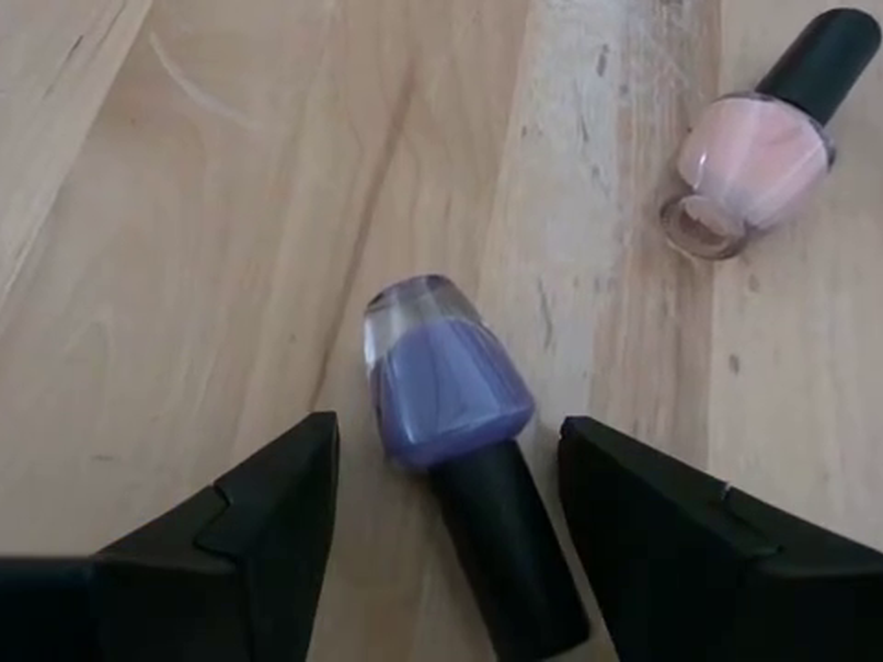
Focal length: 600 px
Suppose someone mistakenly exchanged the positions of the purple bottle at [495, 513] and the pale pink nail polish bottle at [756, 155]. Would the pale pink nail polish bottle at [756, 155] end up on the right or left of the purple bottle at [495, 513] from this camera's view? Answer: Left
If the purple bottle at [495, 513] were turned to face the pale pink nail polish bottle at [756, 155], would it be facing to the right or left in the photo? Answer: Right
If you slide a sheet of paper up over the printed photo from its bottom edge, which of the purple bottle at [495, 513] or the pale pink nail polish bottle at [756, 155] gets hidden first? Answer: The purple bottle
